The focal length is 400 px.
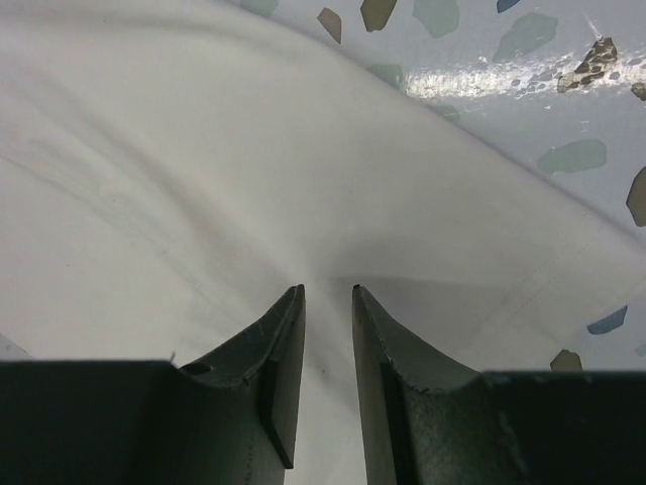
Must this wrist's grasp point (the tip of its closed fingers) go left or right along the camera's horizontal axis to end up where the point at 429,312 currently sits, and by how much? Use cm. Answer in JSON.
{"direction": "right", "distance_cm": 4.3}

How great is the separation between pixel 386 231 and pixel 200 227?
0.090m

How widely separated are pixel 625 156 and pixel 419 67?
3.00 inches

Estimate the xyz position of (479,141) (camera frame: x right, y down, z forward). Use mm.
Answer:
(54, -39, 144)

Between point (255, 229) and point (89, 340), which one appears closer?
point (255, 229)

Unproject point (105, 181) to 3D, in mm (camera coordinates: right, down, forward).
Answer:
(-116, -35, 203)

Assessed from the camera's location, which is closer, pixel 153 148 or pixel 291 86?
pixel 291 86

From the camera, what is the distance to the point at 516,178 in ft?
0.471

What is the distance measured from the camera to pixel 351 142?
0.159 metres

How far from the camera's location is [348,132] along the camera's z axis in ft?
0.519

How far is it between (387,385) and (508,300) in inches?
4.20

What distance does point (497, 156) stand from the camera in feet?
0.471

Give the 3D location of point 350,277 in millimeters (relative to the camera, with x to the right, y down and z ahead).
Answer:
(9, 12, 174)

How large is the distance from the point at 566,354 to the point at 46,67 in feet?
0.891

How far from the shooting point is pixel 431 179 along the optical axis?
153 mm

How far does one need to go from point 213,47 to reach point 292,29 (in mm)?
37

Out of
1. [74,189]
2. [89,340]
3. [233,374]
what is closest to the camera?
[233,374]

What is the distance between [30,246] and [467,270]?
24.4 centimetres

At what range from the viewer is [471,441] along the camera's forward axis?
1.46 inches

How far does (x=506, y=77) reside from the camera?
13.6 centimetres

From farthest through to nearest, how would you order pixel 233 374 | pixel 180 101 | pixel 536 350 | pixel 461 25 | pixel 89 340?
pixel 89 340
pixel 180 101
pixel 536 350
pixel 461 25
pixel 233 374

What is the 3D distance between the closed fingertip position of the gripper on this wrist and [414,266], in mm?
40

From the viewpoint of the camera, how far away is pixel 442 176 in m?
0.151

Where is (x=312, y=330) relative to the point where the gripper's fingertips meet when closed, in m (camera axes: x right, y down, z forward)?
(-0.007, 0.021, 0.038)

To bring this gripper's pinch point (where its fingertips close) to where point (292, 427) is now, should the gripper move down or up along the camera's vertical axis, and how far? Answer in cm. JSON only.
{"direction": "down", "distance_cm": 3.3}

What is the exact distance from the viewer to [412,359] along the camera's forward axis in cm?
8.1

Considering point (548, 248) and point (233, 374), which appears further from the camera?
point (548, 248)
